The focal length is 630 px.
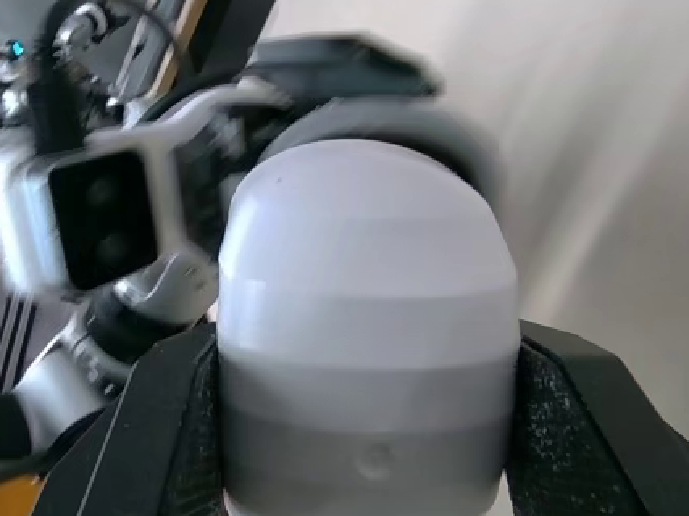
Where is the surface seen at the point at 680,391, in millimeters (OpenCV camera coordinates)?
(65, 26, 126)

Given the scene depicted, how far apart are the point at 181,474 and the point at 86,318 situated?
0.885ft

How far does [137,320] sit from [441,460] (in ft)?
0.796

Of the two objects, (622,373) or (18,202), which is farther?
(18,202)

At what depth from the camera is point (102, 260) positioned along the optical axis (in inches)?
6.74

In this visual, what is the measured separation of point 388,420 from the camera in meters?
0.077

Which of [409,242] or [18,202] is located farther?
[18,202]

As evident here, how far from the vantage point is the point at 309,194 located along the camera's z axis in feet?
0.279

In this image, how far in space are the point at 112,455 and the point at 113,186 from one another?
0.396 feet

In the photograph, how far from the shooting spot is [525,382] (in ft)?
0.270

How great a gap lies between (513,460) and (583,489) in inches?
0.72

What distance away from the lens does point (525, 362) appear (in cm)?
8.3

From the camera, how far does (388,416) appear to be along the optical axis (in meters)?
0.077

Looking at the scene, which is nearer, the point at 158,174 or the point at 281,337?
the point at 281,337

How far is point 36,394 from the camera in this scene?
0.331 metres

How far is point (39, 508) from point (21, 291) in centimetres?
13.7

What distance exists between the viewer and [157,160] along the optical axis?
0.576 feet

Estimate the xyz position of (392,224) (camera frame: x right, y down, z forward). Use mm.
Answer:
(6, -4, 81)

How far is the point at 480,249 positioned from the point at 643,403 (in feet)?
0.085

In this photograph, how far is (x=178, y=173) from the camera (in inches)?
7.09

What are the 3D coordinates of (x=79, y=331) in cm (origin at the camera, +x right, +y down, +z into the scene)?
(-13.7, 3.8, 31.5)
